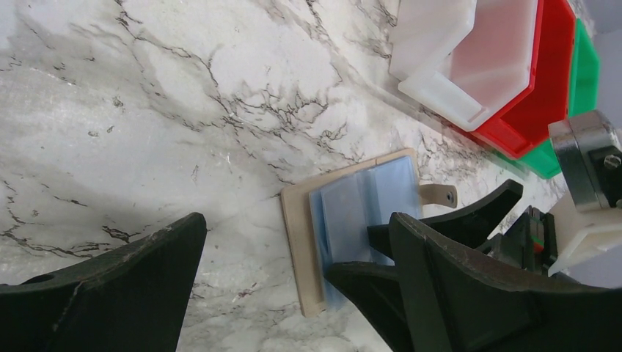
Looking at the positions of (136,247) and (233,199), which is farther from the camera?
(233,199)

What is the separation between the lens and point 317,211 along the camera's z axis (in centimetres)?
24.7

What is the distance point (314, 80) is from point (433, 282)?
0.185 m

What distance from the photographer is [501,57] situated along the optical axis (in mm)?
313

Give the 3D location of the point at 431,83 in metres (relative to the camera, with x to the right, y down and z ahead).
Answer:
(0.099, -0.081, 0.266)

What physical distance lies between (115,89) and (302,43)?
5.14 inches

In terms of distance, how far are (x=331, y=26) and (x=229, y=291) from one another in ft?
0.698

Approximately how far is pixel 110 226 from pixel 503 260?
0.194 m

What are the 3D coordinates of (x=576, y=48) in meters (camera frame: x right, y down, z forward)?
(0.321, -0.161, 0.384)

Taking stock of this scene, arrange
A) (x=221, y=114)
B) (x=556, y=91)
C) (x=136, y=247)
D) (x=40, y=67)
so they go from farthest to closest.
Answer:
1. (x=556, y=91)
2. (x=221, y=114)
3. (x=40, y=67)
4. (x=136, y=247)

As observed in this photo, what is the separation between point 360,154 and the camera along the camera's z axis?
27.5 centimetres

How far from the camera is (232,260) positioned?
0.207 meters

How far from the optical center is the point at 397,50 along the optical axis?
0.935 ft

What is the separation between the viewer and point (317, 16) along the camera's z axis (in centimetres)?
24.3

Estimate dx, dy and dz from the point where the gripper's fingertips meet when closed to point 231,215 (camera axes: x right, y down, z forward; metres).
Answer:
(-0.046, 0.004, 0.057)

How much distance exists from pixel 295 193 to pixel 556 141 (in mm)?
158

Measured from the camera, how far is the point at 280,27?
0.736 feet

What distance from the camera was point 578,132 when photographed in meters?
0.144

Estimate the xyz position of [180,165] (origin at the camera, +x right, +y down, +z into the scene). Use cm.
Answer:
(-7.8, -0.8, 18.6)

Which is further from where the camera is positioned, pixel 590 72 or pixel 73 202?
pixel 590 72

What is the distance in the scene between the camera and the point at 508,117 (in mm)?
405

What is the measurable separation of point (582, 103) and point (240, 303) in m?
0.537

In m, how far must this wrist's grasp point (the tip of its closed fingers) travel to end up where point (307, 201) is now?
0.093

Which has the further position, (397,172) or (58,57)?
(397,172)

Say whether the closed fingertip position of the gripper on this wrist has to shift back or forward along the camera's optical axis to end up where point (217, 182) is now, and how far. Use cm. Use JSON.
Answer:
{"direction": "forward", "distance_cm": 5.0}

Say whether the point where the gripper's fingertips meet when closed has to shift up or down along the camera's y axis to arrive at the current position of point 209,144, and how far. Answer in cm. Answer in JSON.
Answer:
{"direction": "up", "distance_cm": 4.0}

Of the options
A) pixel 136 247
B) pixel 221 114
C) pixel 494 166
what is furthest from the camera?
pixel 494 166
